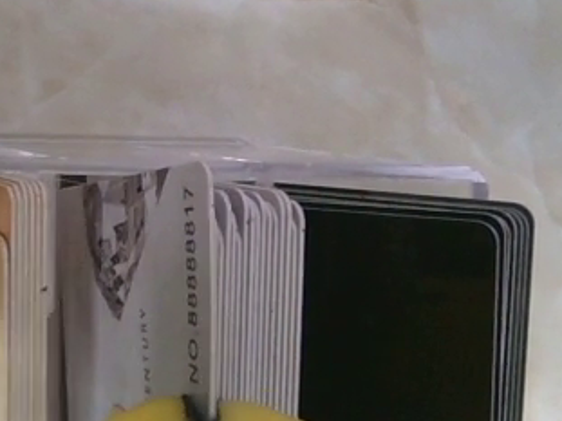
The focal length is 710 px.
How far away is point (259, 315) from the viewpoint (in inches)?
3.80

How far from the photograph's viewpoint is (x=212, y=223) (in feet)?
0.27

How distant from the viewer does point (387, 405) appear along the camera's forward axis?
10.9 cm

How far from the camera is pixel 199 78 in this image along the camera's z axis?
0.16 m

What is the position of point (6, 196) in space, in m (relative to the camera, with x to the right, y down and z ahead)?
(-0.040, -0.002, 0.099)

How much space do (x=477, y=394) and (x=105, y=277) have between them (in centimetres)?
5.6

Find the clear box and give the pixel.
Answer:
(149, 154)

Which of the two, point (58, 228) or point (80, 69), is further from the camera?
point (80, 69)

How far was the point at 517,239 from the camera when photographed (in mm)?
108

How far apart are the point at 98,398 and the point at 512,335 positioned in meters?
0.06

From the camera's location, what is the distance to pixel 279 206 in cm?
9.7

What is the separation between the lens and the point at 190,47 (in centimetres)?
16.0

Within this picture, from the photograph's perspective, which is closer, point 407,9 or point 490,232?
point 490,232

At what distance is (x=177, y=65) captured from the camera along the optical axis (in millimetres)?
159

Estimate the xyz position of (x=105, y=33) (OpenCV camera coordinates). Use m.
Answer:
(-0.039, -0.040, 0.154)

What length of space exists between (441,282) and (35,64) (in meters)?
0.10

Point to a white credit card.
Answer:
(149, 288)

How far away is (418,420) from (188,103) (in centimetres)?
8.6

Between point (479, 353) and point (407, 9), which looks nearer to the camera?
point (479, 353)
